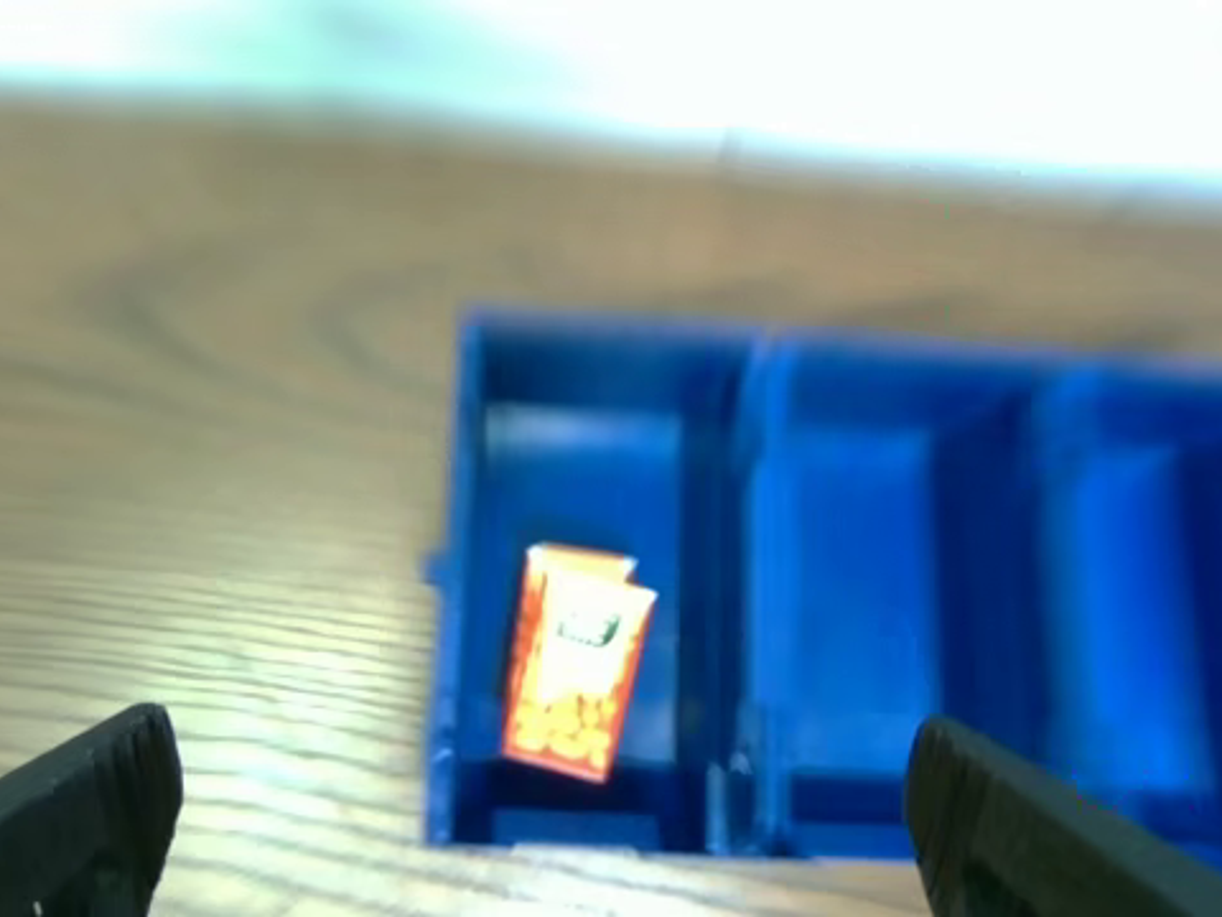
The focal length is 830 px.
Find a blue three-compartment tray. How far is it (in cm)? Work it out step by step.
Location: (1014, 538)
Edge pixels: (888, 856), (913, 339)
Span in the image = sqrt((913 - 888)**2 + (856 - 339)**2) = 518 px
Physical span ~ 17.2 cm
Distance = focal length * physical span / span in the image = 830 * 17.2 / 518 = 27.6 cm
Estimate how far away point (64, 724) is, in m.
0.297
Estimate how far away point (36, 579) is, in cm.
30.9
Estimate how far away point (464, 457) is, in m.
0.243
